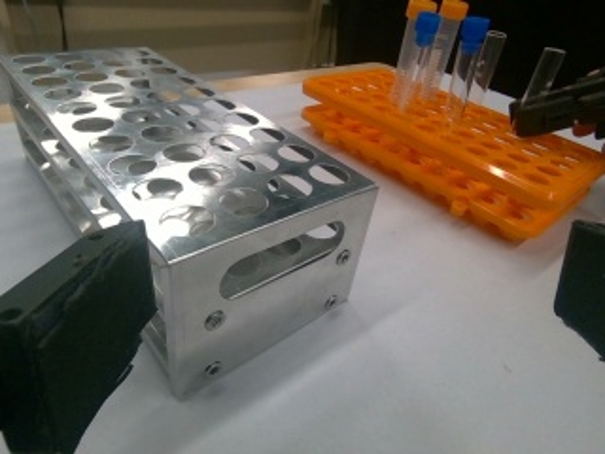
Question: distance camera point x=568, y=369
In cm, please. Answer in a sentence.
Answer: The estimated depth of point x=568, y=369 from the camera is 20.4 centimeters.

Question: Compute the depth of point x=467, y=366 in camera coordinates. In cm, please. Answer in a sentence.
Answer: From the viewpoint of this photo, point x=467, y=366 is 20.0 centimeters away.

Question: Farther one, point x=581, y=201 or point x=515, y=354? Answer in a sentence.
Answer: Of point x=581, y=201 and point x=515, y=354, the more remote from the camera is point x=581, y=201.

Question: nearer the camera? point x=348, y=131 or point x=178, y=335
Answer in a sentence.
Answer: Of point x=348, y=131 and point x=178, y=335, nearest the camera position is point x=178, y=335.

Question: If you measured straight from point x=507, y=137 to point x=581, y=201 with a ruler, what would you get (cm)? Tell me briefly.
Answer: From point x=507, y=137 to point x=581, y=201 it is 10.1 centimeters.

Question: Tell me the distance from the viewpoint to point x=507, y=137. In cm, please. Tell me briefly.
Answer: The photo places point x=507, y=137 at a depth of 32.7 centimeters.

